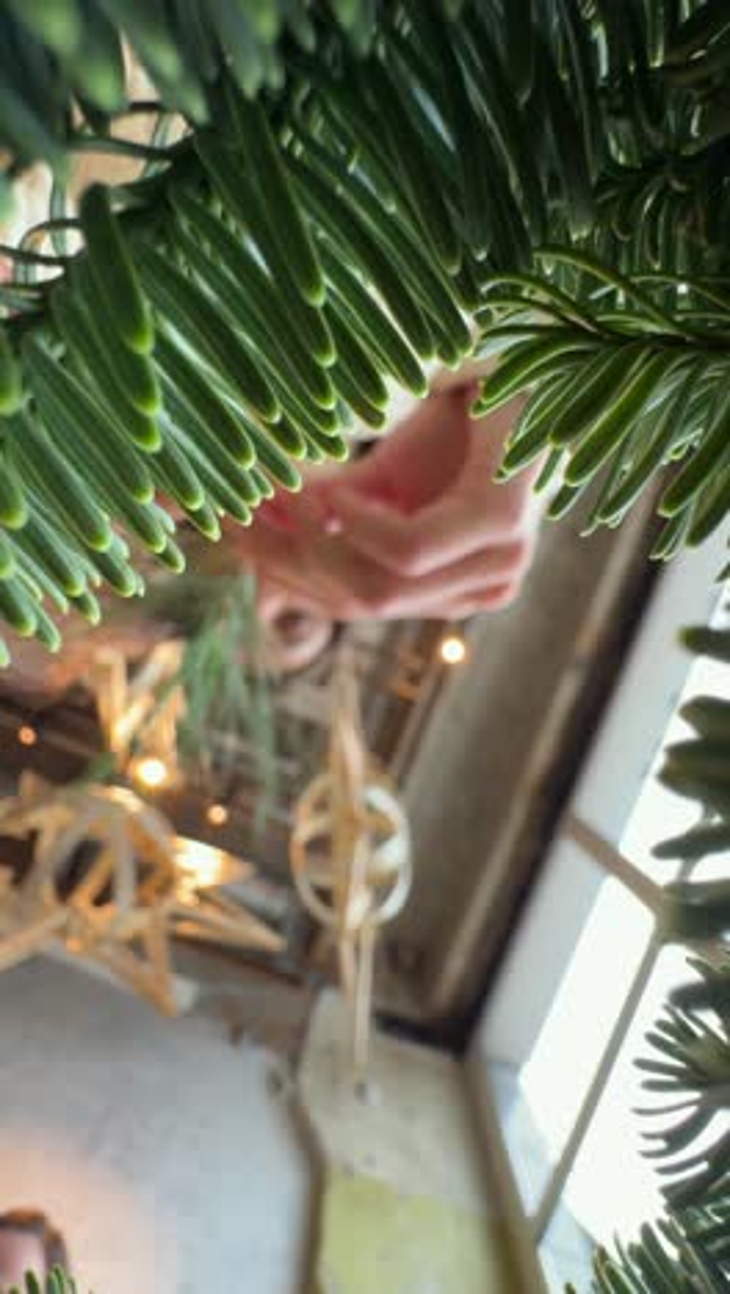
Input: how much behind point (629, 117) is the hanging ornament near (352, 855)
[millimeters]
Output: 370 millimetres
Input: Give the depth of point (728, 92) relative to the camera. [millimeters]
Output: 202 millimetres
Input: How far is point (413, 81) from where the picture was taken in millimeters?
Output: 199 millimetres
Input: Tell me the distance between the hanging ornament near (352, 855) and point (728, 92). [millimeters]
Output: 395 millimetres
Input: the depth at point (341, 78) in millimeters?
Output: 198 millimetres
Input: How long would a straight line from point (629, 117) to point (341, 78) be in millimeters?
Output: 31 millimetres
